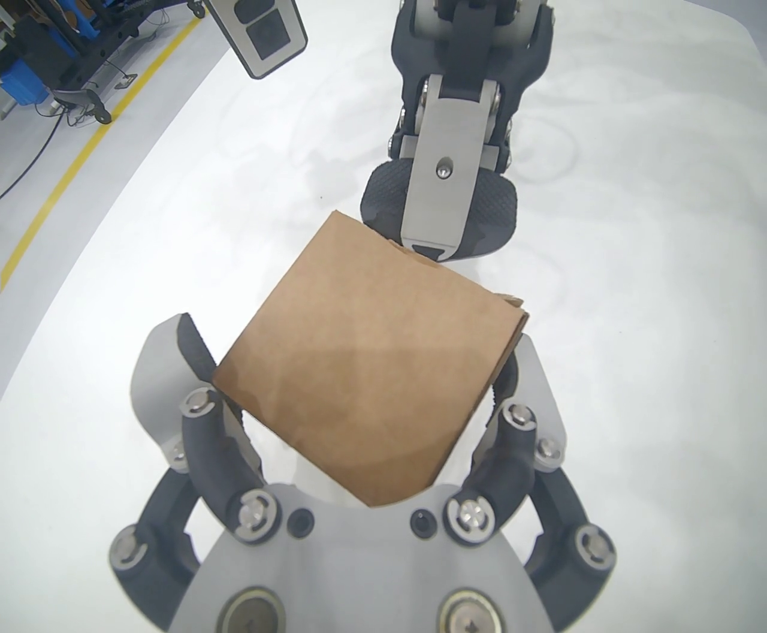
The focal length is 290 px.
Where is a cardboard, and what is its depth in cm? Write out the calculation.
Position in the image: (368, 359)
Endpoints: (267, 298), (469, 418)
Span in pixels = sqrt((469 - 267)^2 + (418 - 298)^2) = 235 px
Physical span ≈ 7.9 cm
Distance = focal length * physical span / span in pixels = 290 * 7.9 / 235 = 9.7 cm
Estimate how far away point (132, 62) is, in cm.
156.8
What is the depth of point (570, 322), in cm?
17.3
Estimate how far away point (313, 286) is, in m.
0.103
